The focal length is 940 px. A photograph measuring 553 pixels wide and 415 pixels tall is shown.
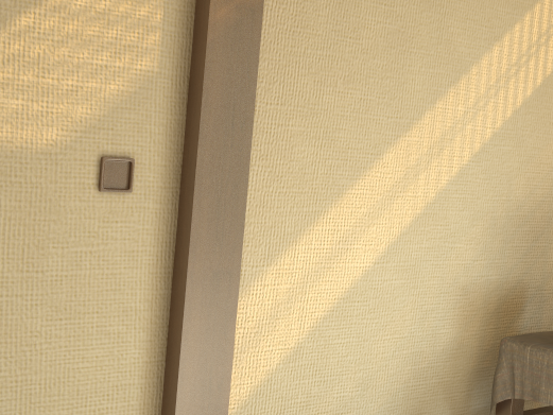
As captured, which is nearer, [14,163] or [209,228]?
[14,163]

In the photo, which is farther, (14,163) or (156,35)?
(156,35)

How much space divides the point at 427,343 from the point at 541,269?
27.7 inches

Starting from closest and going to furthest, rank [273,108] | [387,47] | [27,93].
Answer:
[27,93] → [273,108] → [387,47]

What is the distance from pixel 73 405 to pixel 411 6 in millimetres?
1746

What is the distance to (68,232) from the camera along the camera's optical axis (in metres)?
2.68

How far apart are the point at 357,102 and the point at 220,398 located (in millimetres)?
1084

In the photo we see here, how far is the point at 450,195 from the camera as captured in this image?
3543mm

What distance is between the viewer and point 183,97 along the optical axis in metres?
2.84

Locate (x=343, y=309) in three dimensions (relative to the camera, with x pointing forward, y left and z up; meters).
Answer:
(3.29, -0.23, -0.36)

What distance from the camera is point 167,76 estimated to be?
110 inches

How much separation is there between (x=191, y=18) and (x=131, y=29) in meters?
0.20

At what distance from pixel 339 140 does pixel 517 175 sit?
955 mm

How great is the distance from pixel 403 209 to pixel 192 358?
99 cm

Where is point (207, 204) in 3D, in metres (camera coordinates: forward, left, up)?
(2.84, 0.20, 0.01)

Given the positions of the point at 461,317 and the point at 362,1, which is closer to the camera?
the point at 362,1

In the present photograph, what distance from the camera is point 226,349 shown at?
2.94m

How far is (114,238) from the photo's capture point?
109 inches

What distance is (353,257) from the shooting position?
3296mm

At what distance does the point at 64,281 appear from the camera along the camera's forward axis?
8.84 feet

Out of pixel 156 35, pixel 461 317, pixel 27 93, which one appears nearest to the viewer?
pixel 27 93

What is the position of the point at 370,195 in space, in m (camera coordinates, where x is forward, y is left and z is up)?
(3.31, -0.33, 0.04)

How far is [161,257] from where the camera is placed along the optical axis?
286cm
